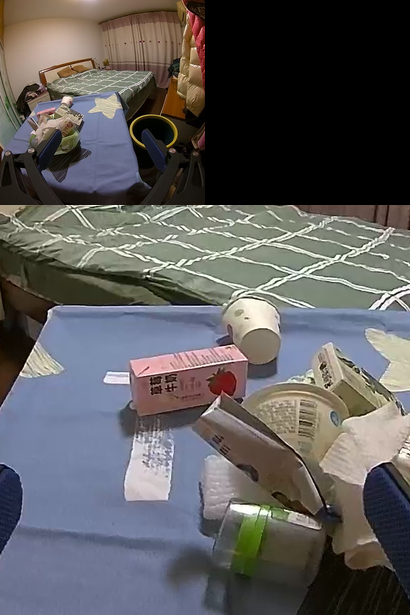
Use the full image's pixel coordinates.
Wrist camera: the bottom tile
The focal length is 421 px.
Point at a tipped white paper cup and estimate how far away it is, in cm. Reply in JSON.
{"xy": [252, 330], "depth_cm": 52.1}
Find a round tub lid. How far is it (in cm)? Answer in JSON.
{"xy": [295, 415], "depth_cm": 30.4}
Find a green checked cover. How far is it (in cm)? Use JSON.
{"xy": [225, 247], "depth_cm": 173.6}
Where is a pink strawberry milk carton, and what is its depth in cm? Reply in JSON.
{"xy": [188, 379], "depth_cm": 44.3}
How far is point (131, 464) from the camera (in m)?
0.38
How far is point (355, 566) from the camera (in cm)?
23.9
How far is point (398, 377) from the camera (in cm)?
51.4
